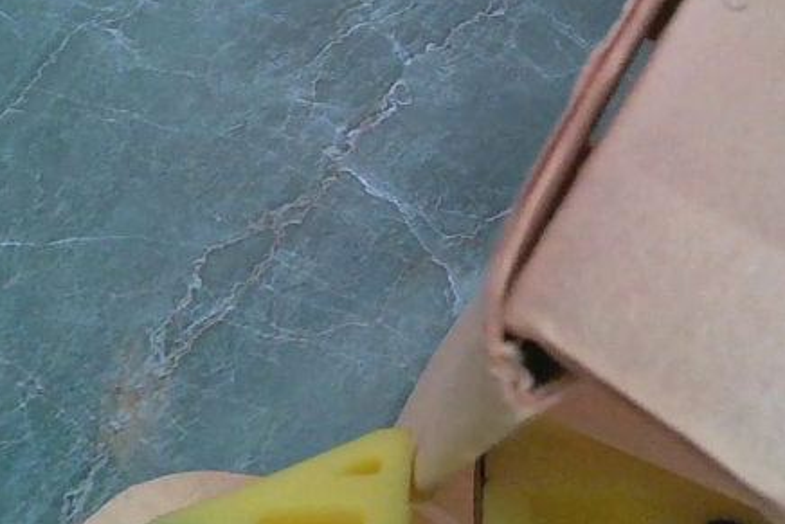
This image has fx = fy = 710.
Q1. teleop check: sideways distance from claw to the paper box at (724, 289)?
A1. 1.9 cm to the right

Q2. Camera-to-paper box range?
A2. Around 4.8 cm

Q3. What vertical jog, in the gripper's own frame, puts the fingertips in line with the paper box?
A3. 4.5 cm up

